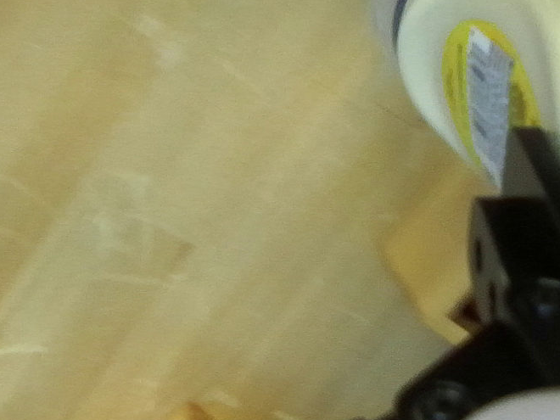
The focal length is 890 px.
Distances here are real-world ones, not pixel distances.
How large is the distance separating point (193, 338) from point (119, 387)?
4.1cm

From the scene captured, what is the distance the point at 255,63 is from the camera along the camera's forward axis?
35.8 cm

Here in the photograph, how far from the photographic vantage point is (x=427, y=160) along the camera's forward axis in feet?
1.29

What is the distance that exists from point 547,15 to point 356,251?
238 millimetres

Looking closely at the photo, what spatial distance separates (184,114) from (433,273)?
4.73 inches

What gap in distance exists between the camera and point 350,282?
41.5 cm

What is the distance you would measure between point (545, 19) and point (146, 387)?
0.952 ft

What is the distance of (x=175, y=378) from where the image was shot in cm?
41.7

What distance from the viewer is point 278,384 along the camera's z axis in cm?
43.2

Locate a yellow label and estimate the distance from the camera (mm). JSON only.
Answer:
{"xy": [489, 93], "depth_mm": 197}

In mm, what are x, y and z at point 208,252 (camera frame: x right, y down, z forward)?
(-31, 18, 392)

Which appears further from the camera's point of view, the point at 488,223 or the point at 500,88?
the point at 500,88

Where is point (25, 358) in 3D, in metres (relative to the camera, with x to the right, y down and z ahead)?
(-0.111, 0.065, 0.396)

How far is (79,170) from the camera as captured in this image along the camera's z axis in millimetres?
363

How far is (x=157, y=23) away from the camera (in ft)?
1.12

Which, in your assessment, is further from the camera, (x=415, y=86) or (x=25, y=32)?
(x=25, y=32)

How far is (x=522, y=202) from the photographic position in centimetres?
15.1
